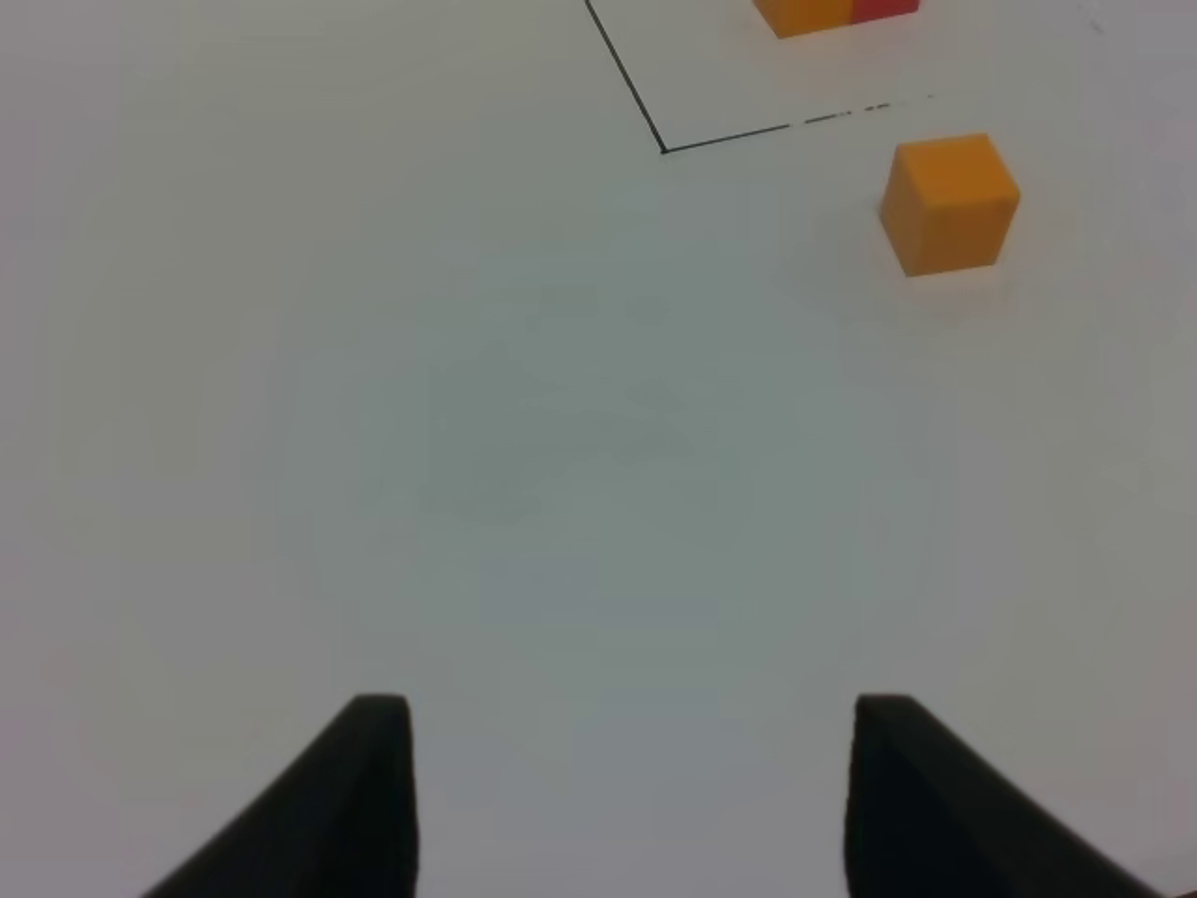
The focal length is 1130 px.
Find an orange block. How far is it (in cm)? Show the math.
Pixel: (954, 195)
Edge pixels: (881, 214), (1019, 194)
Span in the image = √((1019 - 881)² + (214 - 194)²) = 139 px
Actual span ≈ 5.8 cm
Distance = focal length × actual span / span in the image = 1130 × 5.8 / 139 = 47.2 cm
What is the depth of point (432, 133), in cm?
52.2
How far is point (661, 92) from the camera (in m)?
0.54
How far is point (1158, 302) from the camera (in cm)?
44.8
